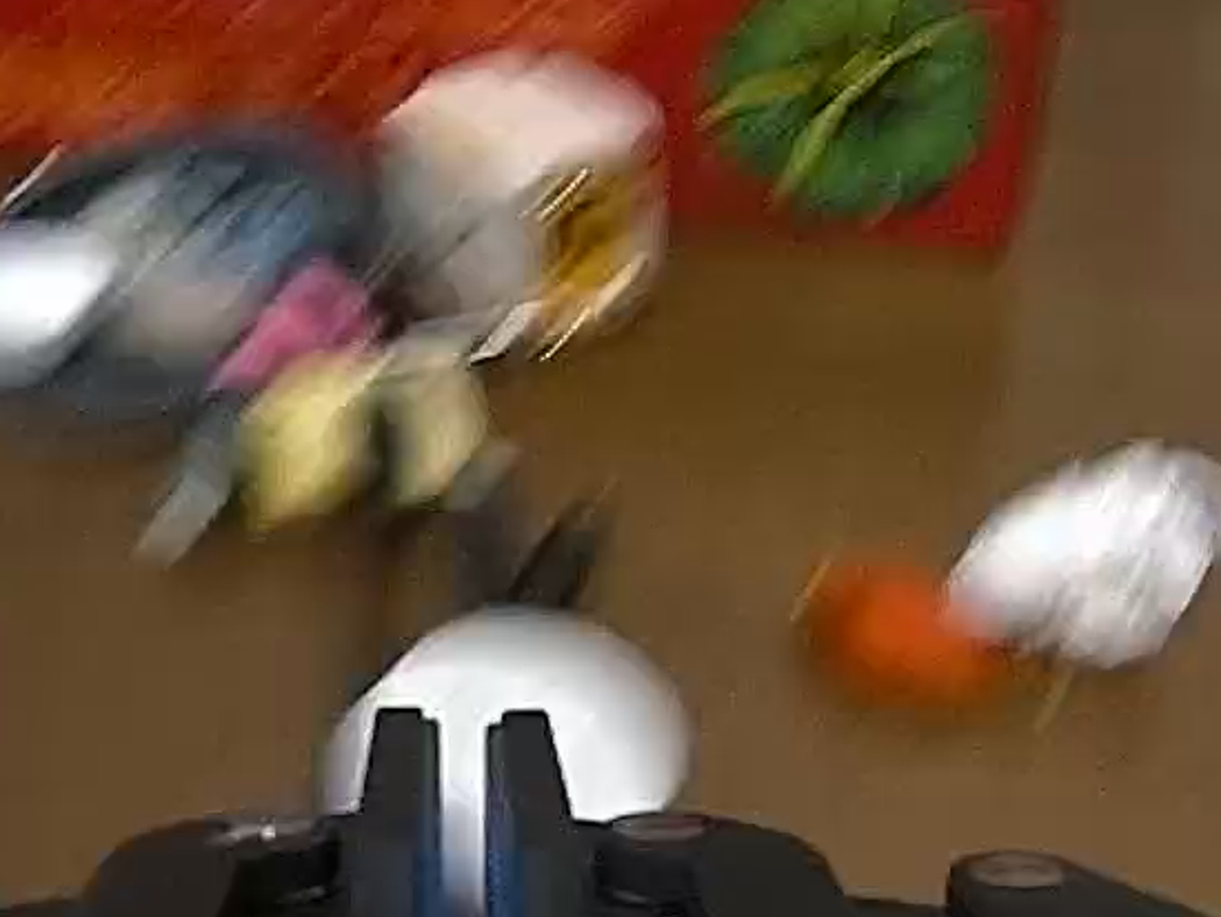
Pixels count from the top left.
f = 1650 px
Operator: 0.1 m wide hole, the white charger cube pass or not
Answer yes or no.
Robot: yes
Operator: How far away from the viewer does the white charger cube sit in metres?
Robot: 0.288 m
